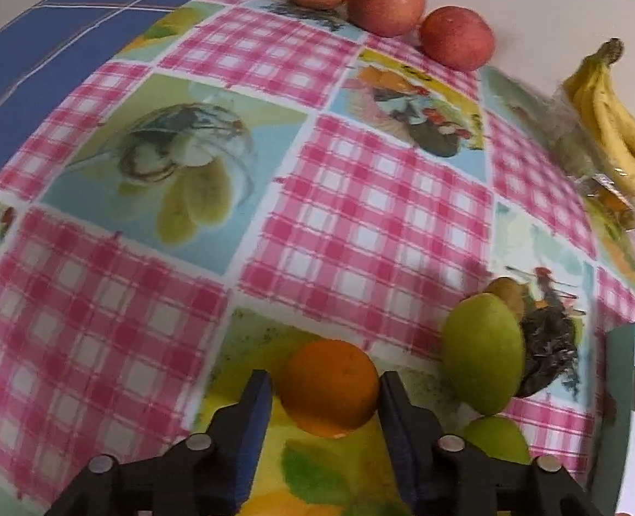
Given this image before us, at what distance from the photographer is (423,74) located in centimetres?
24.4

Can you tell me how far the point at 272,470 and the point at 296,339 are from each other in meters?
0.052

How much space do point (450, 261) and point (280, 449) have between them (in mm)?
121

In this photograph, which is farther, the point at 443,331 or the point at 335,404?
the point at 443,331

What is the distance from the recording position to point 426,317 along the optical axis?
14.7 centimetres

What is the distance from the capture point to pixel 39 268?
11.2 centimetres

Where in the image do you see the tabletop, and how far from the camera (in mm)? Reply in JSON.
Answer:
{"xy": [369, 211], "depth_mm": 164}

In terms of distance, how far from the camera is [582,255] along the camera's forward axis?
19.7 centimetres

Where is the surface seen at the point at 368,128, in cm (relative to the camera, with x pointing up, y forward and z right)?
(7.8, 18.9, 3.0)

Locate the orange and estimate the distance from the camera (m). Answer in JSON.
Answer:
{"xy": [330, 387], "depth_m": 0.098}

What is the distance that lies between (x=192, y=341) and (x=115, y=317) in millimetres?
34

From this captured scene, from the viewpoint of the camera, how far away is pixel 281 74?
19.5cm

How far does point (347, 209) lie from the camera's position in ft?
0.528

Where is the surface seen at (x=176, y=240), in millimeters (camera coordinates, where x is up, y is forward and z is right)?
(8, 134, -60)

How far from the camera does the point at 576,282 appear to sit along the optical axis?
18.7cm

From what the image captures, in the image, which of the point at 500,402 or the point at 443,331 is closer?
the point at 500,402

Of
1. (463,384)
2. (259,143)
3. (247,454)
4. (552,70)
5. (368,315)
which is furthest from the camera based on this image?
(552,70)

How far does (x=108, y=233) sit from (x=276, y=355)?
91mm

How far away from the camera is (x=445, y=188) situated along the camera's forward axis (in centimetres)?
18.4
